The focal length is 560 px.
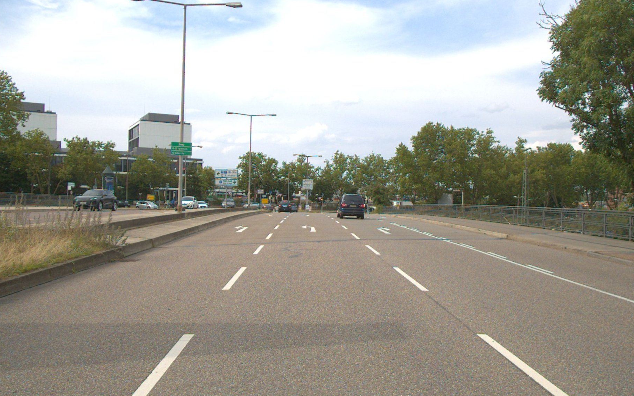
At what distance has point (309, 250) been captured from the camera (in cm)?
1603

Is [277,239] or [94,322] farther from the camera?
[277,239]

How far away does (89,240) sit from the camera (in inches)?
483

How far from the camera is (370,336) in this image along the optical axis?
632cm

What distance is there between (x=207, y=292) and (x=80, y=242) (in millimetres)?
4930

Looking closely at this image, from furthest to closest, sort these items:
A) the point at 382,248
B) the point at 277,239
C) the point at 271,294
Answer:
the point at 277,239 → the point at 382,248 → the point at 271,294

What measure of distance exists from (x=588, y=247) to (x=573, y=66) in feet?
22.7

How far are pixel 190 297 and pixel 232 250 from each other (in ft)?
24.7

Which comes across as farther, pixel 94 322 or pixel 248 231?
pixel 248 231

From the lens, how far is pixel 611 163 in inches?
846

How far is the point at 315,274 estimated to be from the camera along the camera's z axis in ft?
36.8

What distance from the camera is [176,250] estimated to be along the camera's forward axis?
53.1 ft

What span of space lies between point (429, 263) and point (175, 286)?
6.34 meters

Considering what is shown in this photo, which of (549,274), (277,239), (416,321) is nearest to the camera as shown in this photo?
(416,321)

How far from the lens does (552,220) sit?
2729cm

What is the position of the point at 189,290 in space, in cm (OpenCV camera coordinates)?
(-212, 146, 932)

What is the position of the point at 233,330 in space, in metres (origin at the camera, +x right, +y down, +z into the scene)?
(-0.97, 1.47, 6.55)

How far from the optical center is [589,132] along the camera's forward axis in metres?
21.7

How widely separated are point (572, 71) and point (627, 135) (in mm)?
3401

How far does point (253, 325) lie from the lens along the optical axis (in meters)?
6.87

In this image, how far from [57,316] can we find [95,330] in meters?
1.09

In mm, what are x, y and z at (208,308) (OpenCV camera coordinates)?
(-1519, 1479, 7877)

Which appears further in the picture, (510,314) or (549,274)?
(549,274)
